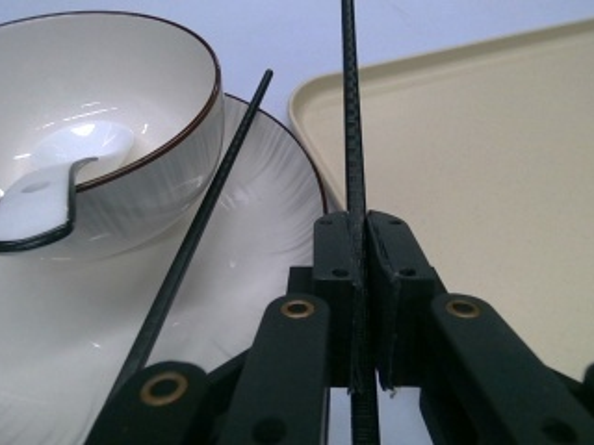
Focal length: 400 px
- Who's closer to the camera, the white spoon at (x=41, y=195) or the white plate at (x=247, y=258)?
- The nearer one is the white spoon.
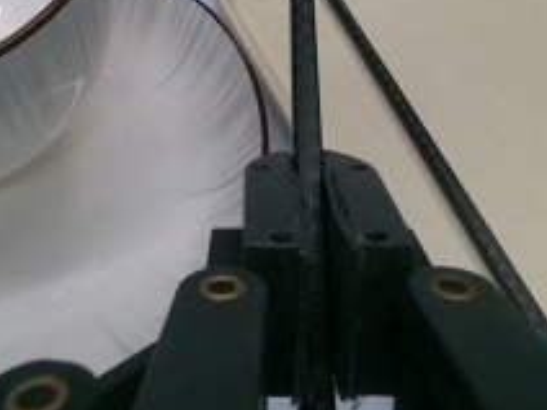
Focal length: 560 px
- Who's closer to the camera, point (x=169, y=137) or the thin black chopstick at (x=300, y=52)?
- The nearer one is the thin black chopstick at (x=300, y=52).
